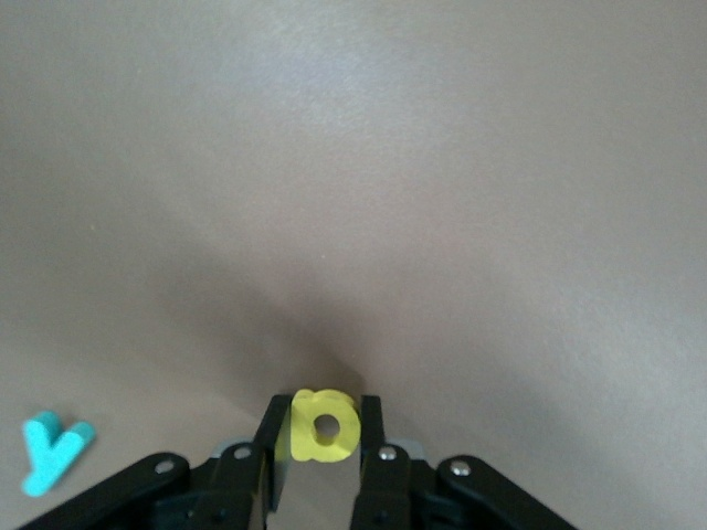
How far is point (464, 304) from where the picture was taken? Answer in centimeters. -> 15.9 centimeters
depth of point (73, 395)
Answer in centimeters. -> 17.2 centimeters
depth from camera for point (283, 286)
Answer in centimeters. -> 16.1 centimeters
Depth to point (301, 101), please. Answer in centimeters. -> 15.2 centimeters
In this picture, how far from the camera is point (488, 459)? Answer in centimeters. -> 16.7 centimeters
